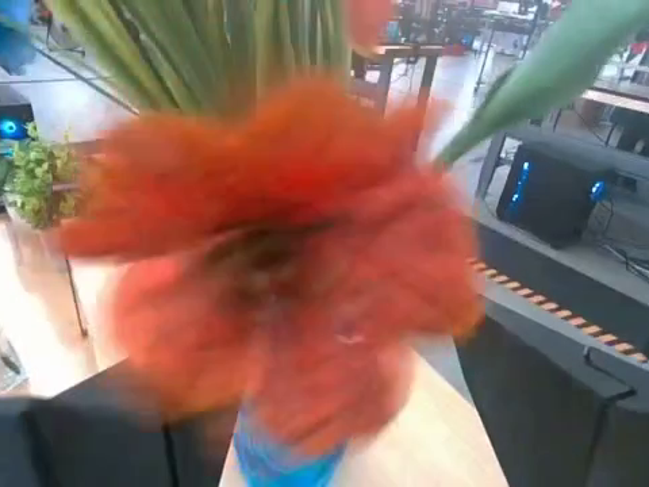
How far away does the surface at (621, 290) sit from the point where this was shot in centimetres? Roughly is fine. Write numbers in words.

Two hundred forty centimetres.

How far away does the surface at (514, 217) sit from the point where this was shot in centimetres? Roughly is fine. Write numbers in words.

Two hundred eighty-nine centimetres.

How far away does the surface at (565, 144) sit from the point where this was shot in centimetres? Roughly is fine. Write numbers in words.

Two hundred seventy-one centimetres.

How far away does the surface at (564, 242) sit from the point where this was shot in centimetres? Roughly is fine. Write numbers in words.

Two hundred sixty-nine centimetres.

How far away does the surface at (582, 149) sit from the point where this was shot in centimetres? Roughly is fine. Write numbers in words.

Two hundred sixty-seven centimetres.

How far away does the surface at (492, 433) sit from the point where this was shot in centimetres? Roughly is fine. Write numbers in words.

Nine centimetres.

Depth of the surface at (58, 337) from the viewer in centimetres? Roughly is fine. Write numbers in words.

Forty-seven centimetres.

